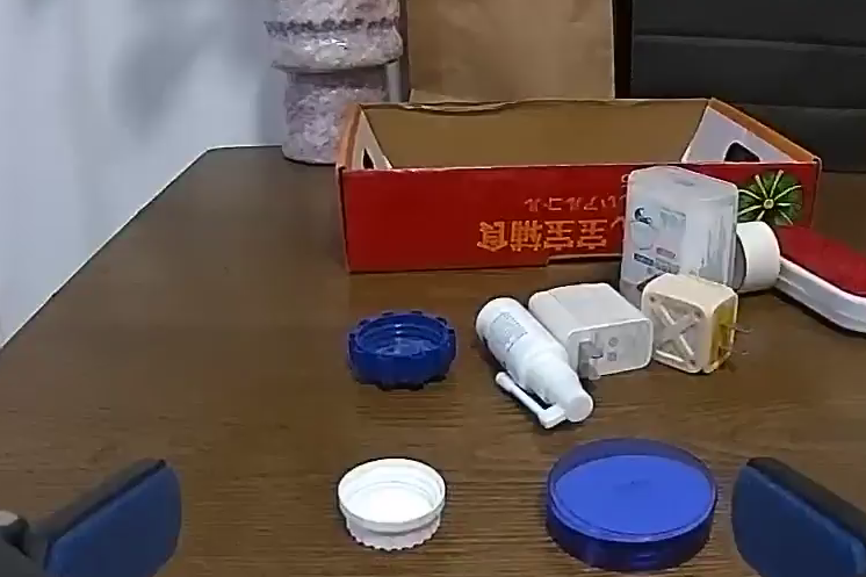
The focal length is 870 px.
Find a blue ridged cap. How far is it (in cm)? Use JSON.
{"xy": [401, 350], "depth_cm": 43.4}
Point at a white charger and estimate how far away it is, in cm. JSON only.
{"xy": [592, 329], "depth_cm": 42.6}
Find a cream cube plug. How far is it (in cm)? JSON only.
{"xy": [687, 321], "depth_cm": 42.8}
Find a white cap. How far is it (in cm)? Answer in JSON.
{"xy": [391, 503], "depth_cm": 31.5}
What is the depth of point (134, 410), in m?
0.406
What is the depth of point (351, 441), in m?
0.384
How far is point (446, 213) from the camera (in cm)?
55.5
